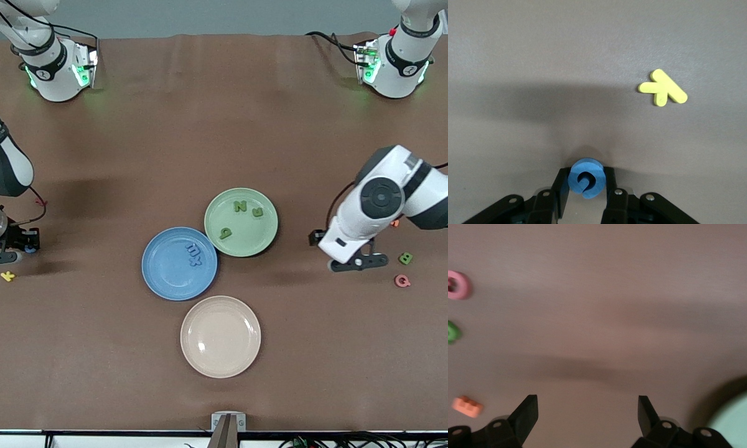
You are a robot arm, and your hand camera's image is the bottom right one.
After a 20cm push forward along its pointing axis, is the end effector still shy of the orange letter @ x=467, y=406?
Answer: No
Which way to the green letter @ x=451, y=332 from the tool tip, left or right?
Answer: Left
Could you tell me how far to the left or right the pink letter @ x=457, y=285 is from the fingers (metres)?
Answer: Left 0.162m
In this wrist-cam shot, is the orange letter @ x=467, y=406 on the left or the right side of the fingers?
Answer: Left
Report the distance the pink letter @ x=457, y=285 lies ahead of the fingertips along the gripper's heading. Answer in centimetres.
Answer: About 6.4cm
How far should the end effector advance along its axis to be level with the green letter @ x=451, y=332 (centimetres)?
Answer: About 6.7cm
